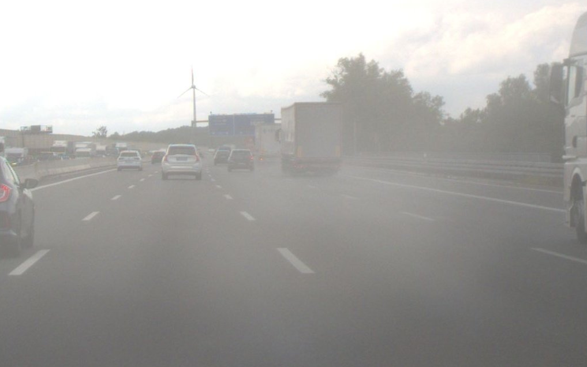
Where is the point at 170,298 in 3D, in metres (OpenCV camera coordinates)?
(-1.21, 1.12, 19.45)

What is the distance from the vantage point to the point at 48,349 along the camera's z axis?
48.0 feet

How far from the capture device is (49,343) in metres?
15.1

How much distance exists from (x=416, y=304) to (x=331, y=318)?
1.79m

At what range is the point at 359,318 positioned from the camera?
1746cm

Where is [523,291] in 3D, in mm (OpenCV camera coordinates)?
(2360, 1102, 20463)

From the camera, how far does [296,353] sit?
47.5ft

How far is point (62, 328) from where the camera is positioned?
16.3 m

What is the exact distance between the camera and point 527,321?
17349 mm

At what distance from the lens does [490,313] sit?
17965 mm

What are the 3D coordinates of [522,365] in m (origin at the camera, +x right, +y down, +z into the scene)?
(1.60, 1.27, 13.99)

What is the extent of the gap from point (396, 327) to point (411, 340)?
916 millimetres

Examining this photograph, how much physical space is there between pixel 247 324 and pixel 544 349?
290cm

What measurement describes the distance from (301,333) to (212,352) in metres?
1.45

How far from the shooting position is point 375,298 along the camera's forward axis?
1959 centimetres

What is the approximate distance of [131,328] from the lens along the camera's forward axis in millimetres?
16414

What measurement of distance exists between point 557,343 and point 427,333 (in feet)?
3.82

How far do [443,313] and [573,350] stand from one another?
11.1 feet
